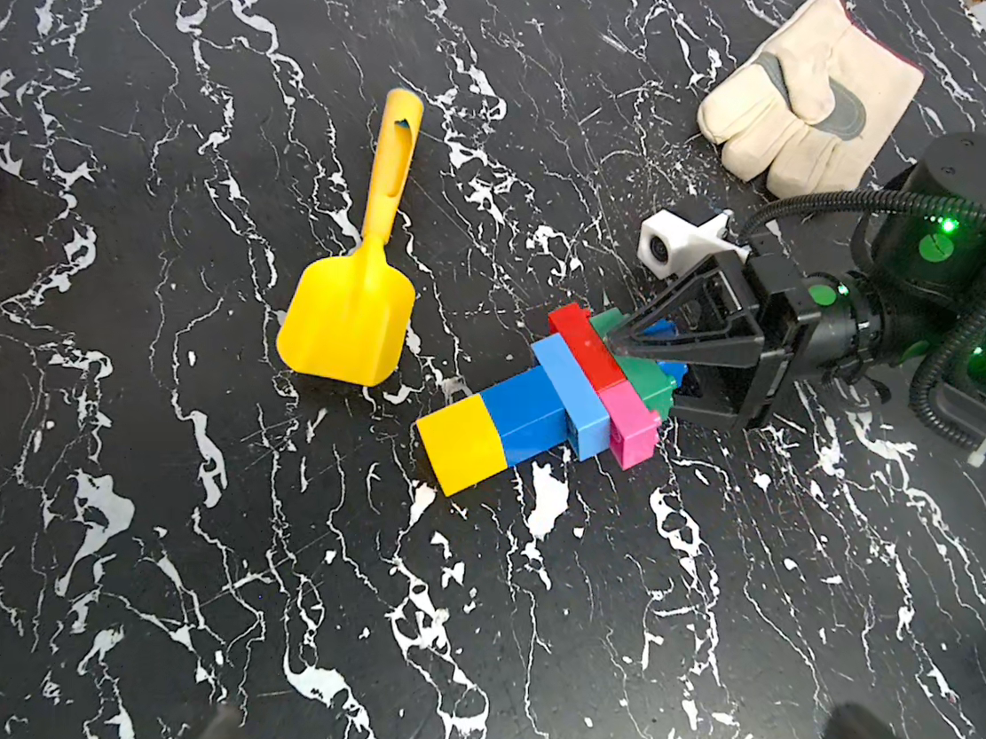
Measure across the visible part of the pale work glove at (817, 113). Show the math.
Physical size: about 13.3 cm
Opposite edges: (752, 56), (871, 161)
Size in the image = sqrt((871 - 752)^2 + (161 - 56)^2) = 159 px
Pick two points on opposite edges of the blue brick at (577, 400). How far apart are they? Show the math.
Physical size: about 6.7 cm
Opposite edges: (552, 336), (598, 452)
Size in the image = sqrt((598 - 552)^2 + (452 - 336)^2) = 125 px
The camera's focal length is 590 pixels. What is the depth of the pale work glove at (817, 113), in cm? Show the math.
Depth = focal length * physical size / size in the image = 590 * 13.3 / 159 = 49.4 cm
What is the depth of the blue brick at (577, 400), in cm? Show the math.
Depth = focal length * physical size / size in the image = 590 * 6.7 / 125 = 31.6 cm
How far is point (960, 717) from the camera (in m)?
0.364
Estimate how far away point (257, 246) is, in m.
0.372
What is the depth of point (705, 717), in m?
0.331
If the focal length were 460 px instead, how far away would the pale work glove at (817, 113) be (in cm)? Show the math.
Depth = focal length * physical size / size in the image = 460 * 13.3 / 159 = 38.5 cm
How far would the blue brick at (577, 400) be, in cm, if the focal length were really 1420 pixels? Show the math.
Depth = focal length * physical size / size in the image = 1420 * 6.7 / 125 = 76.1 cm
